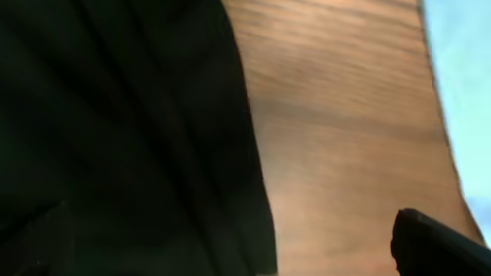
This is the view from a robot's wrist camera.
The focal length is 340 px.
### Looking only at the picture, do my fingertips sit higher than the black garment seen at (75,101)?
No.

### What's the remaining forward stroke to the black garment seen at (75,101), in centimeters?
10.3 centimeters.

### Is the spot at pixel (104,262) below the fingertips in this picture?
Yes.

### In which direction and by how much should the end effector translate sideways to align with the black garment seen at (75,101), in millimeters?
Left by 91 millimeters.

